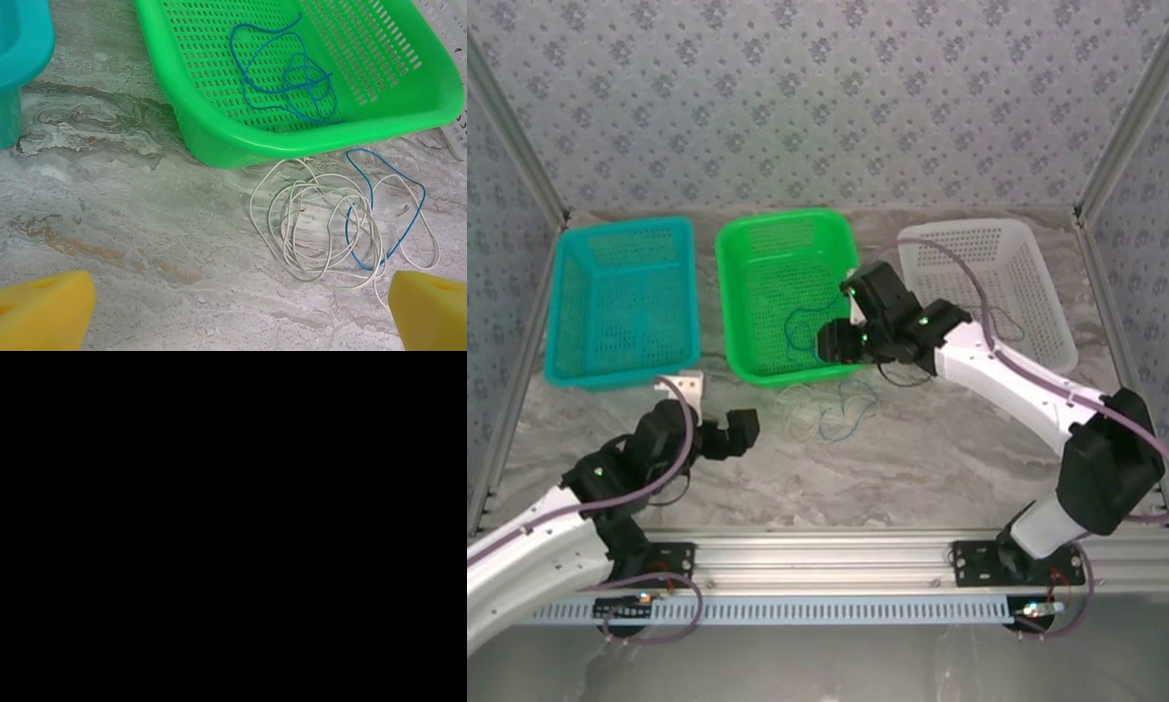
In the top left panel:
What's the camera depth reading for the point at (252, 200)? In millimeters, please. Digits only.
247
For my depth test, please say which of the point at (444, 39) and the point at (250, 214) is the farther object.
point at (444, 39)
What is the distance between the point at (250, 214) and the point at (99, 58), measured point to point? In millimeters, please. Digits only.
187
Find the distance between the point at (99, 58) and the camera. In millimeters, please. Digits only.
257
